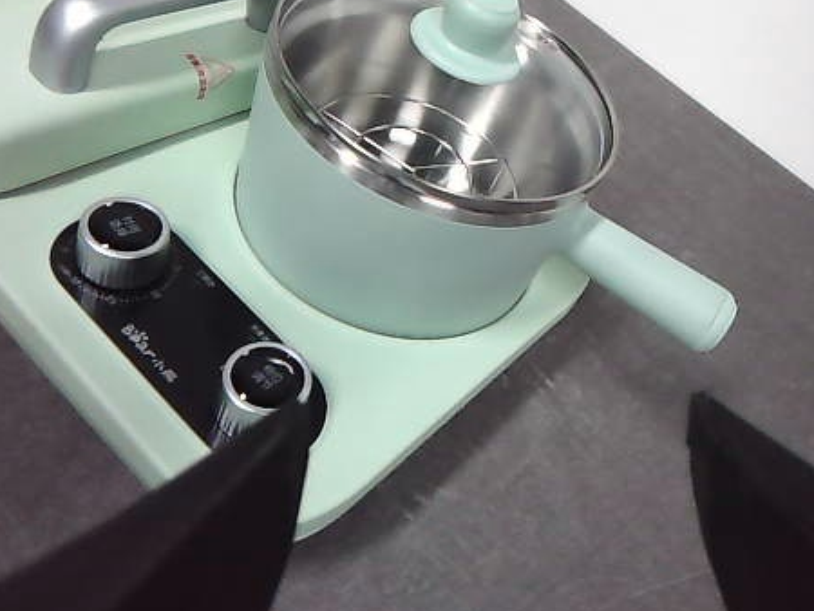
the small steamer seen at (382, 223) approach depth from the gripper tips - 189 millimetres.
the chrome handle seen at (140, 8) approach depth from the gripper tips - 242 millimetres.
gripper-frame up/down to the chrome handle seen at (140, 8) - 35 millimetres up.
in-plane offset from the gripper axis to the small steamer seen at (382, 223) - 45 millimetres left / 39 millimetres down.
